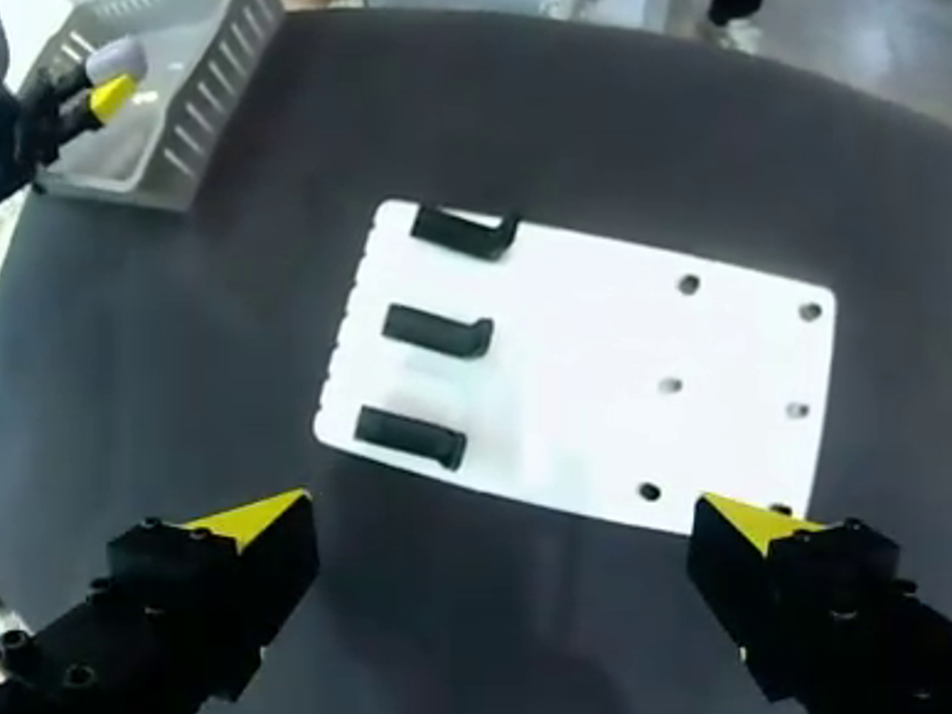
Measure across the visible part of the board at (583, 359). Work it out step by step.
Physical size ~ 15.8 cm
Edges: (552, 507), (609, 240)
Size in the image = sqrt((609 - 552)**2 + (507 - 240)**2) = 273 px
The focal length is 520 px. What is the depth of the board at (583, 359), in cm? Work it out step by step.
Distance from the camera = focal length * physical size / size in the image = 520 * 15.8 / 273 = 30.1 cm
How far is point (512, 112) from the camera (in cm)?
33.7
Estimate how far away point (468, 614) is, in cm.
26.7
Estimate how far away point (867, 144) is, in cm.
31.3
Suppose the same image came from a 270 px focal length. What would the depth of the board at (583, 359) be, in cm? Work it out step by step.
Distance from the camera = focal length * physical size / size in the image = 270 * 15.8 / 273 = 15.6 cm
